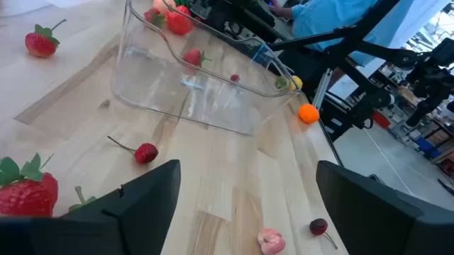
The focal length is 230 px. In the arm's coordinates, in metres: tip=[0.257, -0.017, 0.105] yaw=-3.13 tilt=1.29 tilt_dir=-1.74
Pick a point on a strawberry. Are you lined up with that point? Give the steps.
Strawberry: pixel (41, 43)
Spot straight below the gripper: (167, 250)
Error right in the picture ≈ -0.166 m
Error up in the picture ≈ 0.146 m
Picture right, in the arm's axes = (cos(yaw), sin(yaw)) = (cos(-3.13), sin(-3.13)) = (-1.000, -0.012)
Picture up, in the arm's axes = (-sin(yaw), cos(yaw)) = (0.012, -1.000)
Move = error right × picture right + error up × picture up = -0.166 × (-1.000, -0.012) + 0.146 × (0.012, -1.000) = (0.168, -0.144) m
New position = tip + move = (0.257, -0.017) + (0.168, -0.144) = (0.425, -0.161) m
Distance to move = √(0.168² + (-0.144)²) = 0.221 m
Lined up (within 0.02 m)? 0.221 ≥ 0.02, so no
